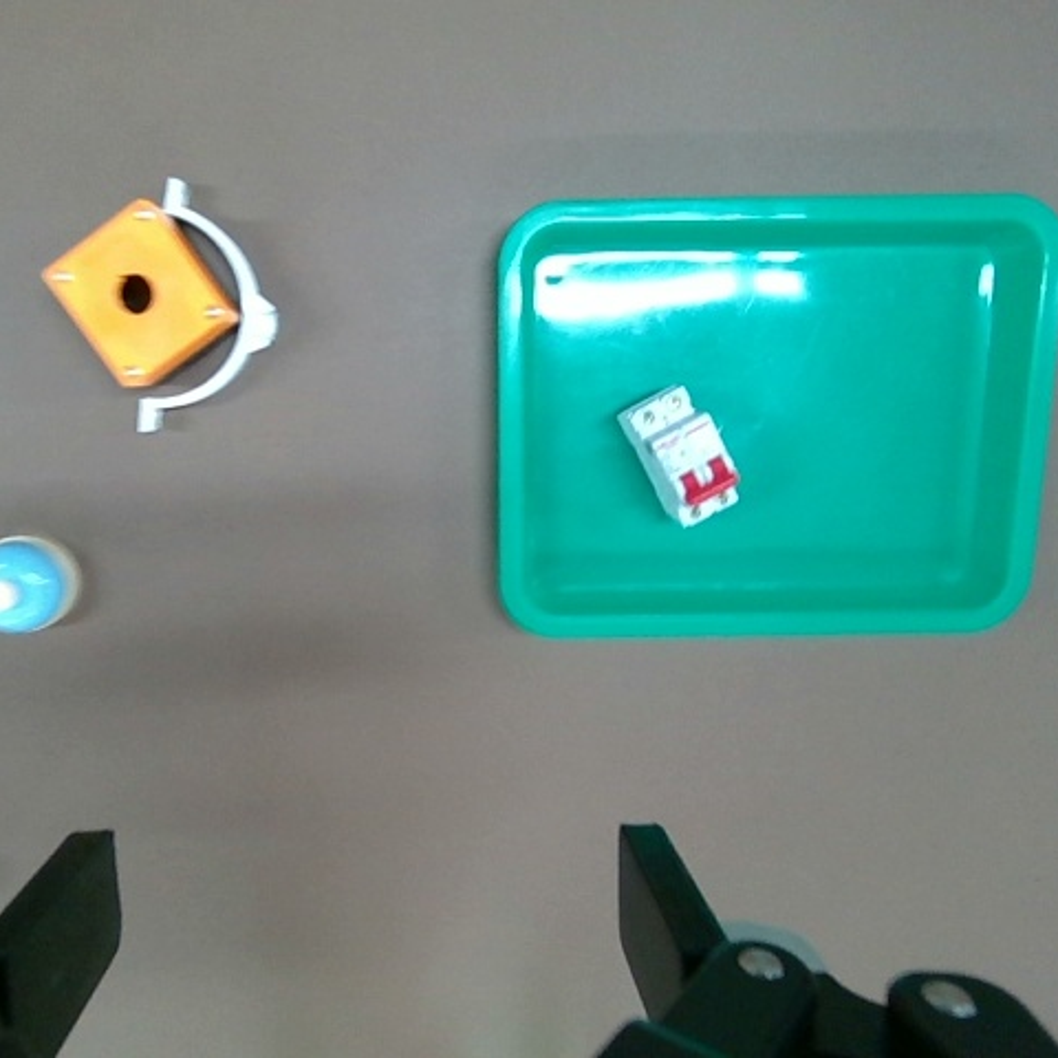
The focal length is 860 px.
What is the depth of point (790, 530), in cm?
55.0
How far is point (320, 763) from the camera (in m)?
0.584
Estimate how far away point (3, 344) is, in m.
0.535
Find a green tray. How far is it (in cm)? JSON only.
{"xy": [862, 340], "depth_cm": 52.7}
